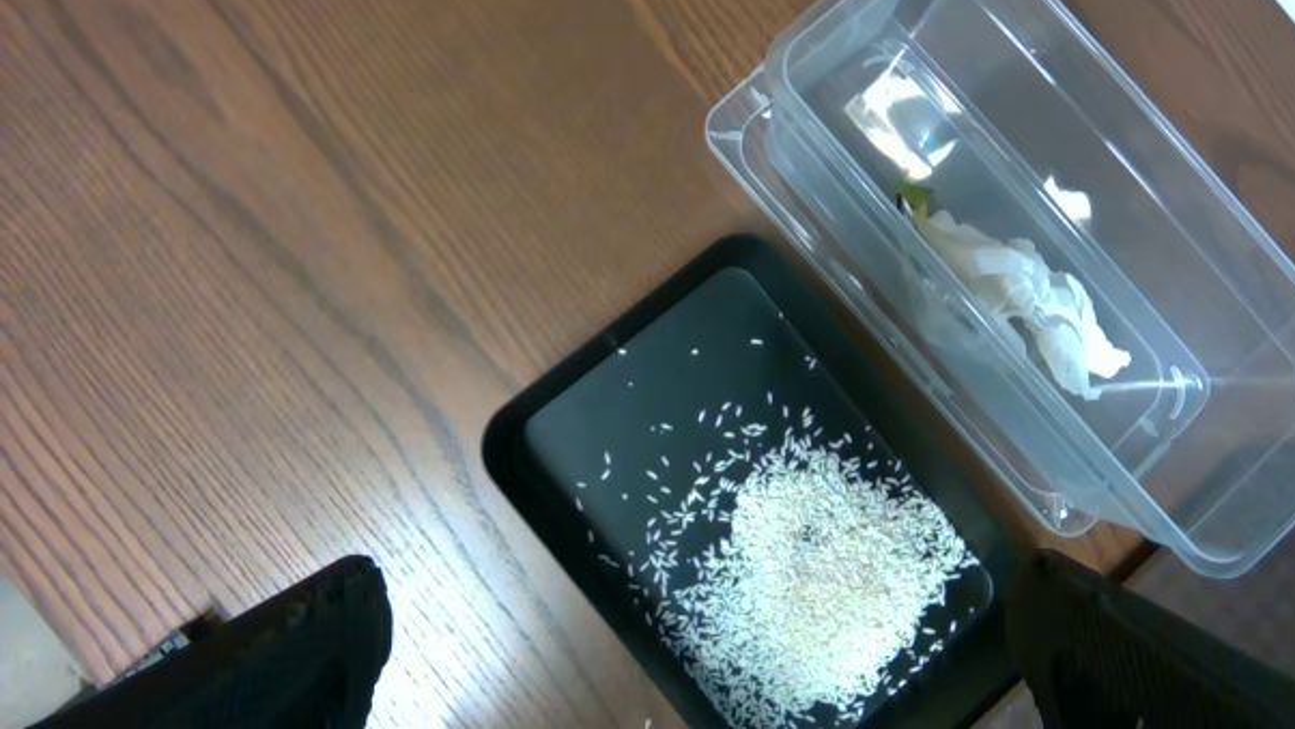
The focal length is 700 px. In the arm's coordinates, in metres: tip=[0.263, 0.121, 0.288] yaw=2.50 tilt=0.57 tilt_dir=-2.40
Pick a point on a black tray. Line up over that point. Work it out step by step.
Black tray: at (728, 338)
Spot straight below the gripper: (626, 460)
Error right in the image: about 0.056 m
Error up in the image: about 0.068 m
Image right, in the arm's axes = (cos(yaw), sin(yaw)) = (cos(2.50), sin(2.50)) = (-0.801, 0.598)
Image up, in the arm's axes = (-sin(yaw), cos(yaw)) = (-0.598, -0.801)
Move = error right * image right + error up * image up = 0.056 * (-0.801, 0.598) + 0.068 * (-0.598, -0.801) = (-0.086, -0.021) m
New position = tip + move = (0.263, 0.121) + (-0.086, -0.021) = (0.177, 0.100) m
Length of the move = sqrt((-0.086)^2 + (-0.021)^2) = 0.089 m
Lined up before moving (within 0.02 m)? 0.089 >= 0.02, so no
